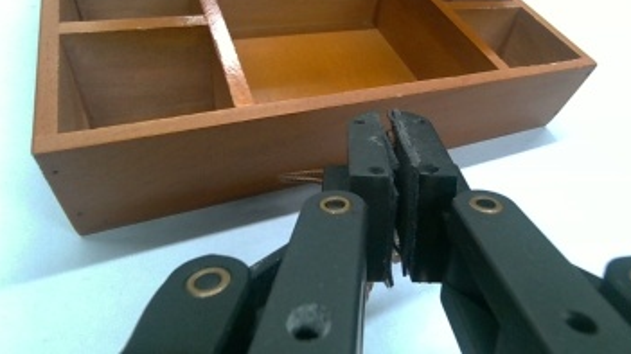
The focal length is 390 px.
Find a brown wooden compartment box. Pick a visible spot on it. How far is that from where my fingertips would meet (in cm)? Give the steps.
Where the fingertips would meet: pixel (380, 145), depth ≈ 11.2 cm
Brown wooden compartment box: pixel (234, 85), depth ≈ 14.8 cm
Ahead = object depth - fingertip depth = 14.8 - 11.2 = 3.6 cm
Right of the fingertips ≈ -5.2 cm
Down from the fingertips ≈ -2.2 cm
Straight-line distance = √(ahead² + right² + down²) = √(3.6² + (-5.2)² + (-2.2)²) = 6.7 cm
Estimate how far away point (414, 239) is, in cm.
8.6
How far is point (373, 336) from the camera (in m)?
0.14
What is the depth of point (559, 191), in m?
0.21
